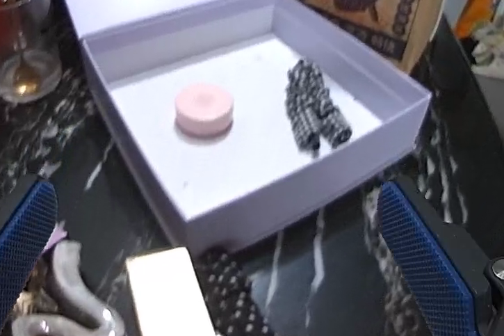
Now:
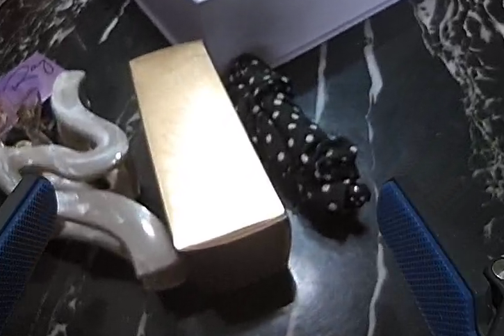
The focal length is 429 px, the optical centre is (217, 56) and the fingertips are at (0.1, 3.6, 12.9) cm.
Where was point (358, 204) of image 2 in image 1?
out of view
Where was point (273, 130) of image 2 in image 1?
[233, 324]
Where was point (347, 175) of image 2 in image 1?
out of view
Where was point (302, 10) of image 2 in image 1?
[269, 207]
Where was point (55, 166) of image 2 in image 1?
out of view
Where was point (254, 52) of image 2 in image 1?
[223, 244]
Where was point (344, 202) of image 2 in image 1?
out of view
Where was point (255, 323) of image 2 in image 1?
out of view
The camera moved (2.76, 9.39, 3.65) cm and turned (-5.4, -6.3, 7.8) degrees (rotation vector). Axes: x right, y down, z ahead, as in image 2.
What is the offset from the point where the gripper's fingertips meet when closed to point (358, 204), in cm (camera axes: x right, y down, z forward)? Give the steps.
In image 1: out of view, so can't triangulate
Estimated depth ~ 15.0 cm
Right of the camera ~ 5.4 cm
Down from the camera ~ 5.6 cm
Offset = (right, down, depth) - fingertips = (5.4, 5.6, 15.0) - (0.1, 3.6, 12.9) = (5.3, 2.0, 2.1) cm
Between the fingers? no
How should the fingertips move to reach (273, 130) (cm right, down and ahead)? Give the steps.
In image 1: (233, 324)
Lens distortion: too large to triangulate
Estimated depth ~ 17.6 cm
Right of the camera = (x - centre x) * depth / focal length = (273 - 217) * 17.6 / 429 = 2.3 cm
Down from the camera = (y - centre y) * depth / focal length = (130 - 56) * 17.6 / 429 = 3.0 cm
Offset = (right, down, depth) - fingertips = (2.3, 3.0, 17.6) - (0.1, 3.6, 12.9) = (2.2, -0.6, 4.7) cm
Between the fingers? no
